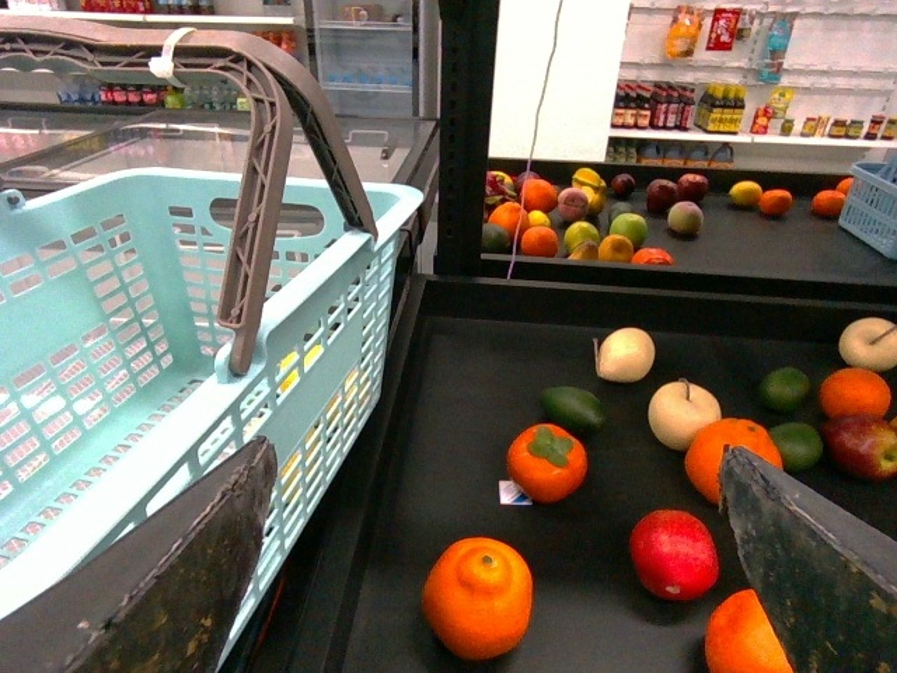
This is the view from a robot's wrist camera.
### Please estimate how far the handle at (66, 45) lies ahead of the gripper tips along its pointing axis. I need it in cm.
19.5

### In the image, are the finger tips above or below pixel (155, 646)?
above

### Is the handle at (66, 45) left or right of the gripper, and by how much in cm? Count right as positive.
-17.4

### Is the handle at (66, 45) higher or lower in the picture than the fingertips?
higher

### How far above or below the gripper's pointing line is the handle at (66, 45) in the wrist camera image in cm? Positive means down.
-6.1

